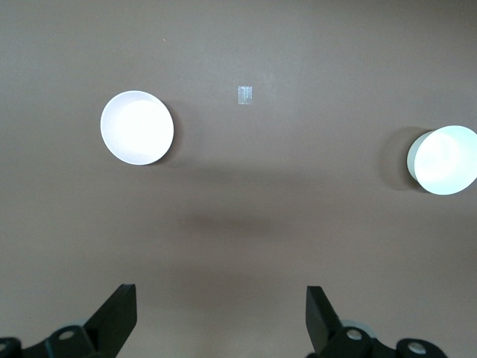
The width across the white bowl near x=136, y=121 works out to 117 millimetres.
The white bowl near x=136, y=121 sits 506 millimetres from the camera.
